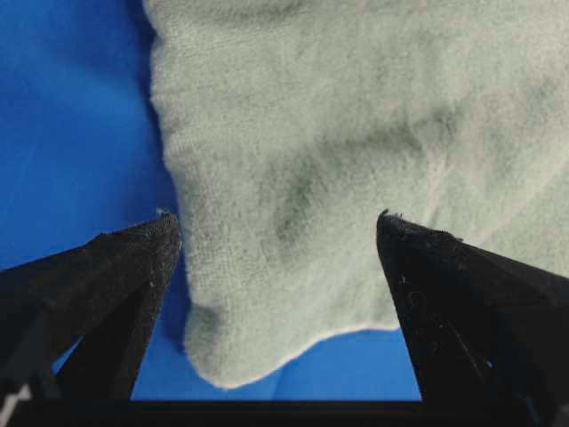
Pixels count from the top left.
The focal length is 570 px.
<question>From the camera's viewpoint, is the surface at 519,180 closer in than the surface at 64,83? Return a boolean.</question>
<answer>False</answer>
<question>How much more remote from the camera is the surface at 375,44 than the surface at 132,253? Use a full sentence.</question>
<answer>From the camera, the surface at 375,44 is more distant than the surface at 132,253 by 170 millimeters.</answer>
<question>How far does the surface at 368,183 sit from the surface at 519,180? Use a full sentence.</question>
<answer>The distance of the surface at 519,180 from the surface at 368,183 is about 99 millimeters.</answer>
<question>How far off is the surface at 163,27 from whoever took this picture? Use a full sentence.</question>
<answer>Looking through the camera, the surface at 163,27 is about 259 millimeters away.</answer>
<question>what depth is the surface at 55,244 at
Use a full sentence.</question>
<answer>The range from the camera to the surface at 55,244 is 269 millimeters.</answer>
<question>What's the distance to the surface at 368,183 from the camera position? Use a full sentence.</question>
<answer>The range from the camera to the surface at 368,183 is 274 millimeters.</answer>
